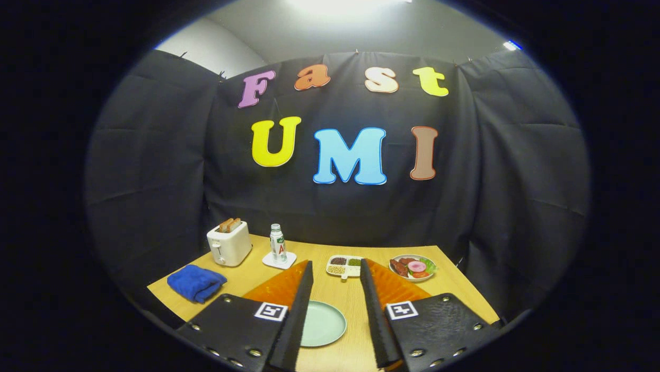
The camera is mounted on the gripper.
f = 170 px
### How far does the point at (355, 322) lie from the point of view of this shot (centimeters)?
32.3 centimeters

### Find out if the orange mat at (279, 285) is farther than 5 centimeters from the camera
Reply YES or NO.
YES

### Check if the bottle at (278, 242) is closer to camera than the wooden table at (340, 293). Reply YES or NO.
NO

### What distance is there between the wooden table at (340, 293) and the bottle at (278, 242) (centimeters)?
33.4 centimeters

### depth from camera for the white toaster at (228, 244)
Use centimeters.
56.5 centimeters

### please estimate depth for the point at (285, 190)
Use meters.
0.934 meters

